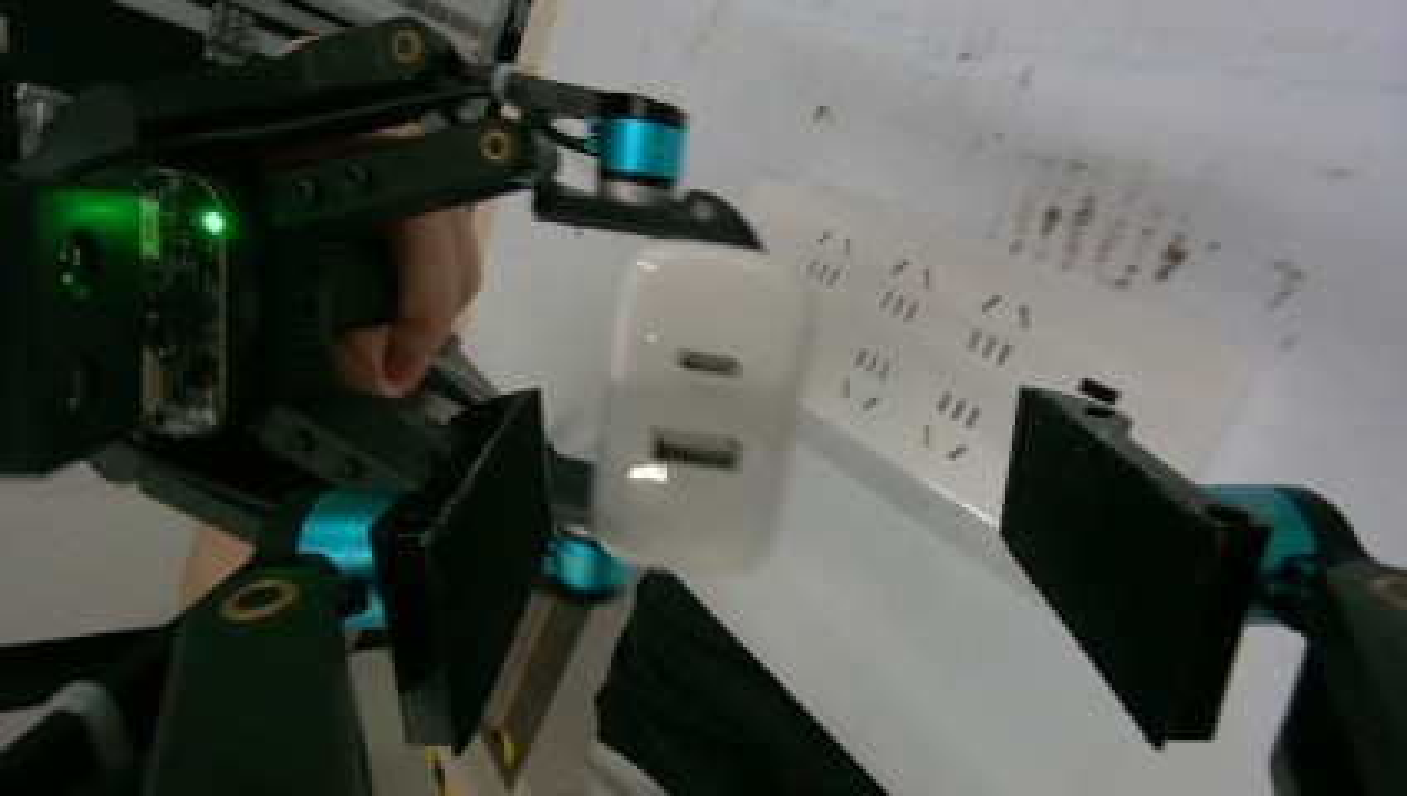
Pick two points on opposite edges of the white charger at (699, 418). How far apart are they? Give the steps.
True size ≈ 5.9 cm
Endpoints: (678, 567), (724, 245)
Apparent size = √((724 - 678)² + (567 - 245)²) = 325 px
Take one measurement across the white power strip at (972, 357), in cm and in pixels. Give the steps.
True size ≈ 8.9 cm
Endpoints: (925, 487), (1010, 257)
Apparent size = √((1010 - 925)² + (487 - 257)²) = 245 px
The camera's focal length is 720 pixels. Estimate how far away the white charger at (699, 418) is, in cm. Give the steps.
Depth = focal length × true size / apparent size = 720 × 5.9 / 325 = 13.1 cm
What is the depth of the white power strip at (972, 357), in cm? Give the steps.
Depth = focal length × true size / apparent size = 720 × 8.9 / 245 = 26.2 cm
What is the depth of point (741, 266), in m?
0.12
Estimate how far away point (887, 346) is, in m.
0.29
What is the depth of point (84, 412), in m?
0.12
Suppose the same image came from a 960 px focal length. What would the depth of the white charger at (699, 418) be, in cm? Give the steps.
Depth = focal length × true size / apparent size = 960 × 5.9 / 325 = 17.4 cm
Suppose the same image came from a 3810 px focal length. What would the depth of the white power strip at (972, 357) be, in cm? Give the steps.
Depth = focal length × true size / apparent size = 3810 × 8.9 / 245 = 138.4 cm
